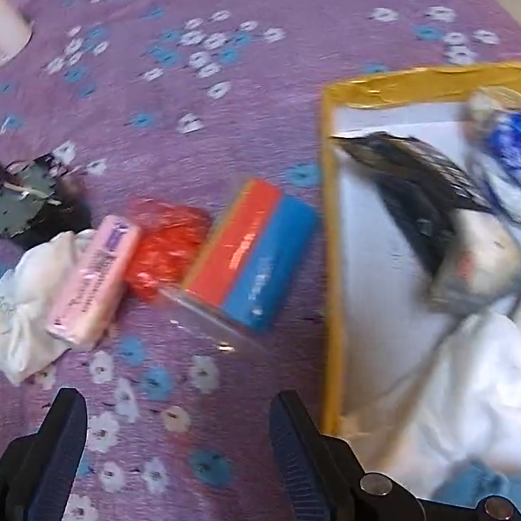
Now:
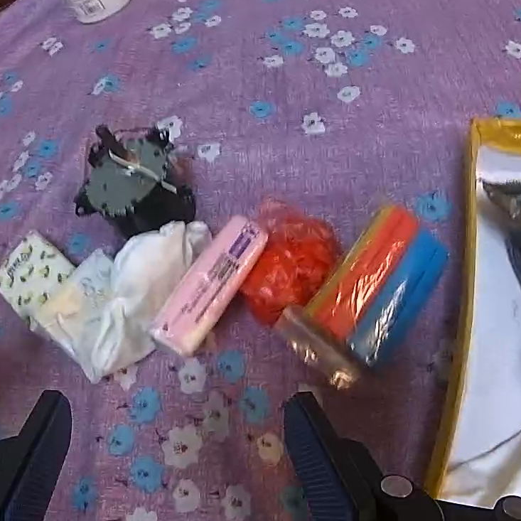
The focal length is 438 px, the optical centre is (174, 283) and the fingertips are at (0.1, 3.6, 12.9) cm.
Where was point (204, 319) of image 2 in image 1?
[90, 309]
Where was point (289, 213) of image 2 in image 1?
[158, 205]
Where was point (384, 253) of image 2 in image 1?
[249, 223]
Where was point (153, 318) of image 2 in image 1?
[48, 317]
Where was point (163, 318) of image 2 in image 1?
[54, 314]
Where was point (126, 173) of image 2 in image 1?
[21, 198]
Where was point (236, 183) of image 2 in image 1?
[124, 190]
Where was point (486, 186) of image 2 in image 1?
[341, 142]
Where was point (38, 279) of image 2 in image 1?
out of view
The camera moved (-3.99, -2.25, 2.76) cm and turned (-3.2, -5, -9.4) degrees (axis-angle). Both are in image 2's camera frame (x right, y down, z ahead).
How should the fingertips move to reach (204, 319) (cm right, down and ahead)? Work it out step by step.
Same point in image 1: (90, 309)
Lens distortion: small
Without the rotation = (90, 309) rotated by (3.2, 5, 9.4) degrees = (128, 274)
Parallax in x = 128 − 204 = -76 px
Pixels from centre = 128 − 174 = -46 px
Depth = (focal length × move right − pixels from centre × move ahead) ÷ parallax = (438 × (-3.99) − (-46) × 2.76) ÷ (-76) = (-1747.62 − (-126.96)) ÷ (-76) = -1620.66 ÷ (-76) = 21.3 cm
Right of the camera = (x − centre x) × depth ÷ focal length = (204 − 174) × 21.3 ÷ 438 = 1.5 cm
Down from the camera = (y − centre y) × depth ÷ focal length = (319 − 283) × 21.3 ÷ 438 = 1.8 cm
Offset = (right, down, depth) − fingertips = (1.5, 1.8, 21.3) − (0.1, 3.6, 12.9) = (1.4, -1.8, 8.4) cm
Is that point where the fingertips would close? no
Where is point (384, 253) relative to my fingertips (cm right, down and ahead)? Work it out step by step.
Same point in image 1: (249, 223)
Lens distortion: too large to triangulate
Estimated depth ≈ 20.6 cm
Right of the camera ≈ 10.8 cm
Down from the camera ≈ -1.6 cm
Offset = (right, down, depth) − fingertips = (10.8, -1.6, 20.6) − (0.1, 3.6, 12.9) = (10.7, -5.2, 7.7) cm
Is that point where the fingertips would close? no
